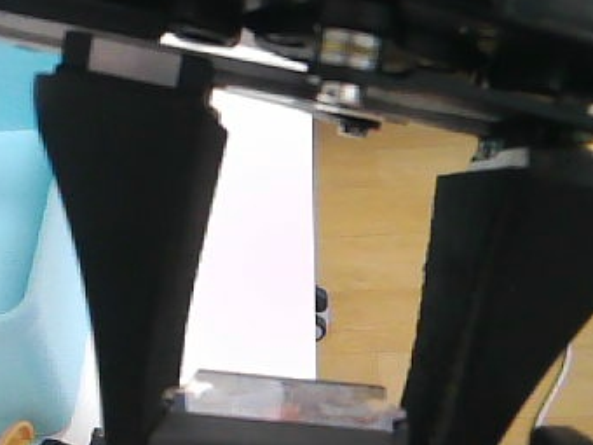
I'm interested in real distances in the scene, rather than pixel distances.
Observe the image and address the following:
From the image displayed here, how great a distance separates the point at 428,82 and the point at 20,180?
448mm

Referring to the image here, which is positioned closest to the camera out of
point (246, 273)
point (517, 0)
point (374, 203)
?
point (517, 0)

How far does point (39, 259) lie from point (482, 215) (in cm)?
25.3

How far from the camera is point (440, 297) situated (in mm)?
141

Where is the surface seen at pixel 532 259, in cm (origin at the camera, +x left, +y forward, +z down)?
(-3.3, 12.0, 0.5)

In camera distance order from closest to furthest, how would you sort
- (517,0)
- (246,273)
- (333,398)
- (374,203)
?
(517,0) < (333,398) < (246,273) < (374,203)

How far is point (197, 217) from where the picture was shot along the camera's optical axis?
12.3 cm

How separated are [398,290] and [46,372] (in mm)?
1170

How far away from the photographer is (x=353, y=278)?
1.52 metres

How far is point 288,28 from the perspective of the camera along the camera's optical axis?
124 mm

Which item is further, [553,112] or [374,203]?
[374,203]

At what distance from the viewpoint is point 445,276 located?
0.14 m

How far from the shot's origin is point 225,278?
46.9 centimetres

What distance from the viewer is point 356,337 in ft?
4.71

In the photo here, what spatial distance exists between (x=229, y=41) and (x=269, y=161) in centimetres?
40.3

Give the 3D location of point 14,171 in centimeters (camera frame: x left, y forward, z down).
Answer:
(17.6, 53.2, -3.2)

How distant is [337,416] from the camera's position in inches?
5.14

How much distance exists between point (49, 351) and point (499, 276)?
0.916 feet

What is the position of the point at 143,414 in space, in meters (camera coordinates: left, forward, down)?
(0.023, 0.126, 0.029)

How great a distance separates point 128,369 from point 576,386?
132.3 centimetres

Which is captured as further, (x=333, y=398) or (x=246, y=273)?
(x=246, y=273)

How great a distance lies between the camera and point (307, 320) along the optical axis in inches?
17.69

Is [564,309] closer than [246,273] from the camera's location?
Yes
